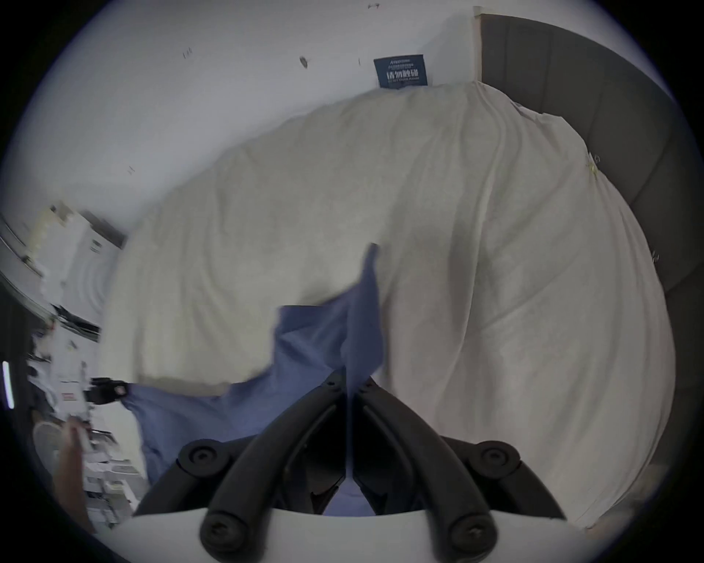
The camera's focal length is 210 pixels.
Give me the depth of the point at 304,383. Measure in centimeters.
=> around 22.3 cm
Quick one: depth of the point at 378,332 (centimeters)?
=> around 21.1 cm
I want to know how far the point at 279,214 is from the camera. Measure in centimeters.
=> around 35.5 cm
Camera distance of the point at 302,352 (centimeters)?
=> around 22.9 cm
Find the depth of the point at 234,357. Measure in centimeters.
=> around 27.2 cm
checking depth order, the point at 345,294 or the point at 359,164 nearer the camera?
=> the point at 345,294
